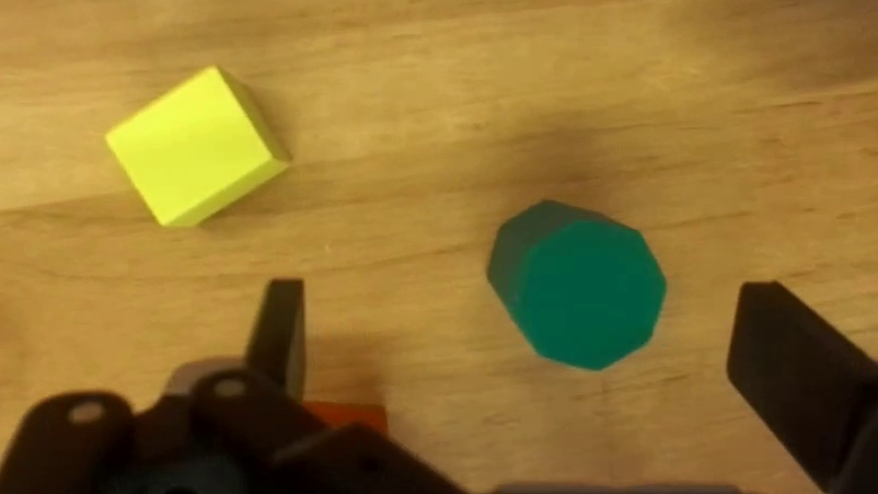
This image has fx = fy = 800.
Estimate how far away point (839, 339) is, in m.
0.130
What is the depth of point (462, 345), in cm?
24.1
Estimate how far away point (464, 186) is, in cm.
23.3
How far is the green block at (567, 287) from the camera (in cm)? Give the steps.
Actual size: about 3.7 cm
Opposite edges: (514, 321), (644, 240)
Apparent size = sqrt((644 - 514)^2 + (321 - 240)^2) = 153 px
Distance = focal length * actual size / apparent size = 800 * 3.7 / 153 = 19.3 cm
